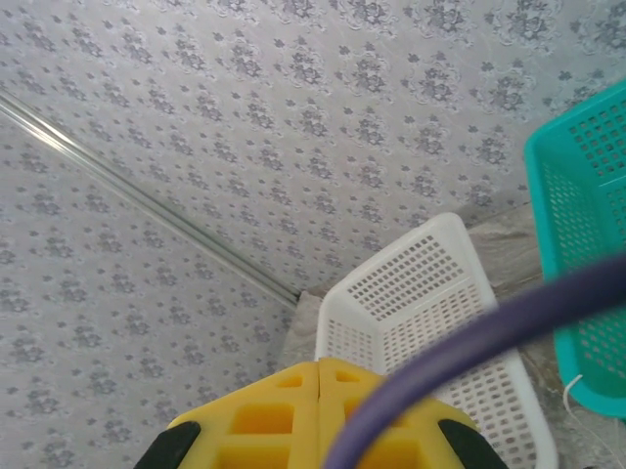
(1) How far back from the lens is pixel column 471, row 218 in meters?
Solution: ~0.638 m.
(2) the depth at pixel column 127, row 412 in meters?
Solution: ~0.679 m.
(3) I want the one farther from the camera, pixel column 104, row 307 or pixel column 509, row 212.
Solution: Pixel column 104, row 307.
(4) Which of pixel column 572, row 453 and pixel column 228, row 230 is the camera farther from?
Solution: Pixel column 228, row 230.
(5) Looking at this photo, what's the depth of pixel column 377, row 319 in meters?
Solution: ~0.628 m.
